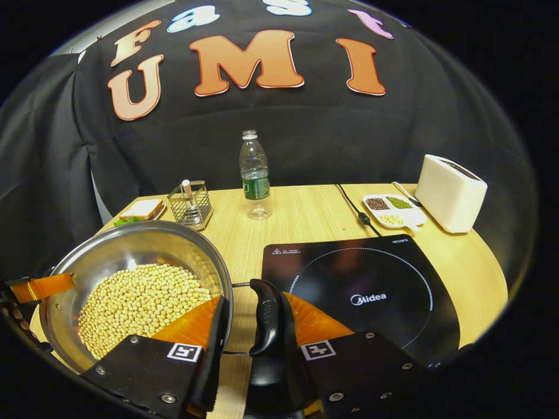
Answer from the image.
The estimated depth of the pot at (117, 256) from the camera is 19.7 cm.
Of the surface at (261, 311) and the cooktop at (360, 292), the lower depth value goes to the surface at (261, 311).
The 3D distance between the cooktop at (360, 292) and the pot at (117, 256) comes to 35.7 cm.
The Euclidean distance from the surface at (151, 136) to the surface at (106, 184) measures 37.9 cm.
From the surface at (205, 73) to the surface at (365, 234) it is 74.3 cm.
